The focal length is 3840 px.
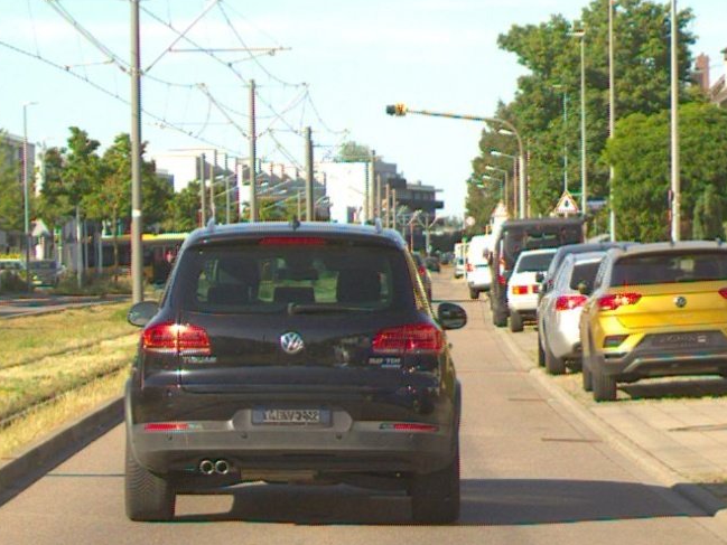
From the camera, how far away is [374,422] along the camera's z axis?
20.0 m

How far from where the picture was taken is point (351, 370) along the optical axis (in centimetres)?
2002

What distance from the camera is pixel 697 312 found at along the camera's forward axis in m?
37.8

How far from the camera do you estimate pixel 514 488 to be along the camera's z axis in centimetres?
2443

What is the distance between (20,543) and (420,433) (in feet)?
6.95

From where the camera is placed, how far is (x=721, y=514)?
2153 cm

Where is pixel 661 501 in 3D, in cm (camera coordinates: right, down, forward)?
(178, 136, 2288)

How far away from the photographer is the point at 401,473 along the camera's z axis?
20392mm

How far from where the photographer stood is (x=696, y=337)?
37557 mm

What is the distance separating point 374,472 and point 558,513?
6.77 feet

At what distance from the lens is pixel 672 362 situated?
124 feet

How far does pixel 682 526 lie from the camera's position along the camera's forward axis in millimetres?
20703

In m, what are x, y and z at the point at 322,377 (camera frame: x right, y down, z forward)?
(-0.21, 0.55, 19.97)

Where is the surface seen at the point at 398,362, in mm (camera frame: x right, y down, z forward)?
(179, 466, 19989)
